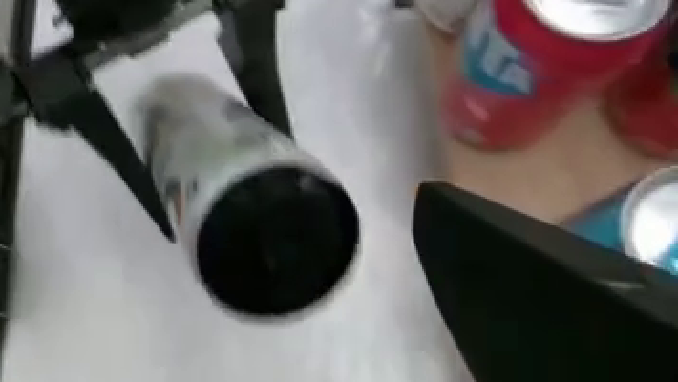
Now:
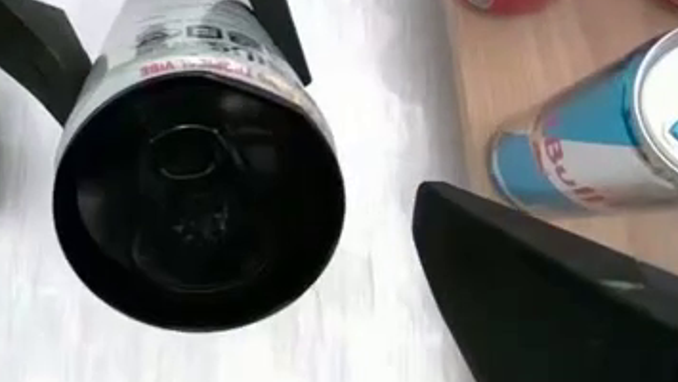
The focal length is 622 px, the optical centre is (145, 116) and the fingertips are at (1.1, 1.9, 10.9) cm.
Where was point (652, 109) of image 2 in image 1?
[639, 242]
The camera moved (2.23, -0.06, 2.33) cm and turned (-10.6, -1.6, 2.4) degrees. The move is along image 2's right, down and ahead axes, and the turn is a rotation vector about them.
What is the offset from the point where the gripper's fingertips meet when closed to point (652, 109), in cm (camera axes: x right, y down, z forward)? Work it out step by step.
Same point in image 1: (639, 242)
Lens distortion: small, but there's too little parallax to triangulate reliably
Depth by eye ≈ 17.2 cm
Right of the camera ≈ 14.2 cm
Down from the camera ≈ -0.2 cm
Offset = (right, down, depth) − fingertips = (14.2, -0.2, 17.2) − (1.1, 1.9, 10.9) = (13.1, -2.1, 6.3) cm
Between the fingers? no
